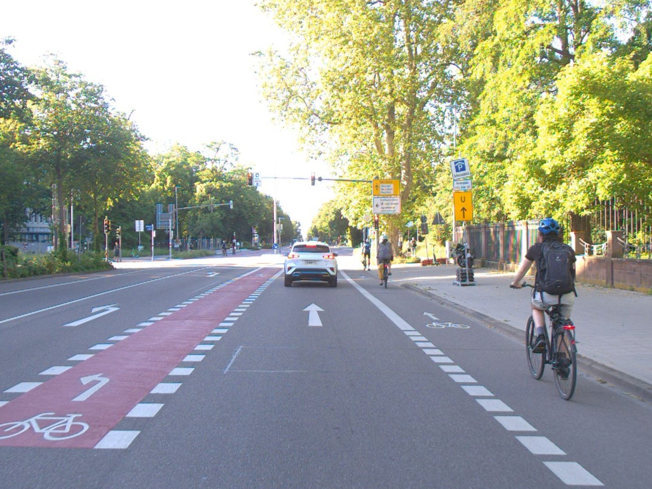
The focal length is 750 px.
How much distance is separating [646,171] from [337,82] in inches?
828

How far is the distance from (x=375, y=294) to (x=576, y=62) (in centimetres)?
809

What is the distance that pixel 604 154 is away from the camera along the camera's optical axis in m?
20.3

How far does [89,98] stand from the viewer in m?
38.8

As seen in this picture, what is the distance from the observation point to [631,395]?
25.6 ft

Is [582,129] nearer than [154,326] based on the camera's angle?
No

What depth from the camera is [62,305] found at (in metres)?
17.9

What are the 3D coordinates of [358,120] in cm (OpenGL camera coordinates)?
(218, 805, -5174)

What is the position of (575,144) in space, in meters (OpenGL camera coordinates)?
(6.84, 2.62, -20.93)

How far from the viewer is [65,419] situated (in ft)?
20.6

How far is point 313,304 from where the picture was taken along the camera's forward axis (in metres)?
17.7

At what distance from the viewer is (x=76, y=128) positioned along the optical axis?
126ft

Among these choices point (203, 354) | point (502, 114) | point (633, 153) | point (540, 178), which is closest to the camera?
point (203, 354)

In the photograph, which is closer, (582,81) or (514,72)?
(582,81)

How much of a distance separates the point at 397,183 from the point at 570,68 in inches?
1144

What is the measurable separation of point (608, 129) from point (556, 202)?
3.39 m

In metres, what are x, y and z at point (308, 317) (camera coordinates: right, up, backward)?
(-0.35, -1.36, -14.89)

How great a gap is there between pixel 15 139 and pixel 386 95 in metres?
21.3

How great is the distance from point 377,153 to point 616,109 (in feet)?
105

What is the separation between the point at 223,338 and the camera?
458 inches

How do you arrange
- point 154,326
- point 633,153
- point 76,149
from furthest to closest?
point 76,149, point 633,153, point 154,326

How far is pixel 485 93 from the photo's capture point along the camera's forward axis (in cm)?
3575

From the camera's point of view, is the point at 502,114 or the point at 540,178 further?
the point at 502,114
